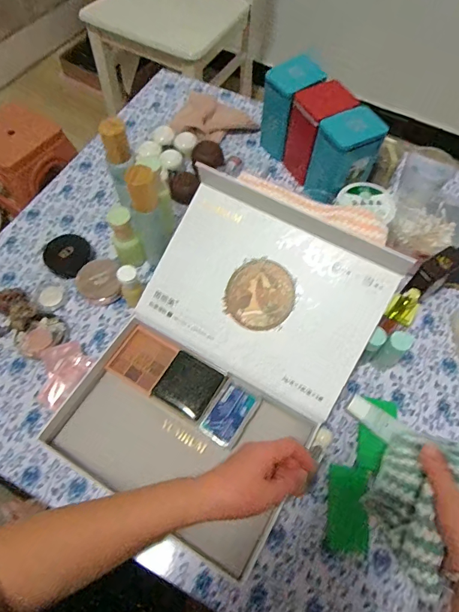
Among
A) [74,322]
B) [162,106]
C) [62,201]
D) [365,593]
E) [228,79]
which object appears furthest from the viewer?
[228,79]

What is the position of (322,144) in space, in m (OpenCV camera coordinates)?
(0.141, -0.245, 0.600)

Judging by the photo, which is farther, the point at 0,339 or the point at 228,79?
the point at 228,79

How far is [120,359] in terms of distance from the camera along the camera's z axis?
53.1cm

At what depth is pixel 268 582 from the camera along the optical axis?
0.440m

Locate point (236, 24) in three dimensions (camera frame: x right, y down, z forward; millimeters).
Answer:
(22, -887, 1250)

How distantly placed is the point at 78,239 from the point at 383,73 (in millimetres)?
1838

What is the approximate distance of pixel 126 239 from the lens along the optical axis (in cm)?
56.9

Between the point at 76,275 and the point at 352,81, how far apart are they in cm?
176.7

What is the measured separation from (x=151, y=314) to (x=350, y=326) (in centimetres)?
25.7

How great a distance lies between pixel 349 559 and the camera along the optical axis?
1.475 feet

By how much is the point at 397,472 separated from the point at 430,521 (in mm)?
54

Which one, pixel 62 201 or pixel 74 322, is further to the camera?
pixel 62 201

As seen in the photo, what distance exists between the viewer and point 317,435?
1.603 feet

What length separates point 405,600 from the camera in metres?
0.434

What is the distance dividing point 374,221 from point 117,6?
45.11 inches

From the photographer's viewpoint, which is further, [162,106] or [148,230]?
[162,106]

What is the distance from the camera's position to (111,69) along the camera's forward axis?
1334mm

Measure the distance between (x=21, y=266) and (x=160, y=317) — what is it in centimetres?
26.2

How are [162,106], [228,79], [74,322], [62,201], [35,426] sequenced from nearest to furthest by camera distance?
[35,426] → [74,322] → [62,201] → [162,106] → [228,79]

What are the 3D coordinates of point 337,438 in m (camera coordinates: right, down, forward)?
(0.140, 0.171, 0.512)

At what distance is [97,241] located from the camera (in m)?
0.642

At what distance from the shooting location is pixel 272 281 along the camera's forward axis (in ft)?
1.646
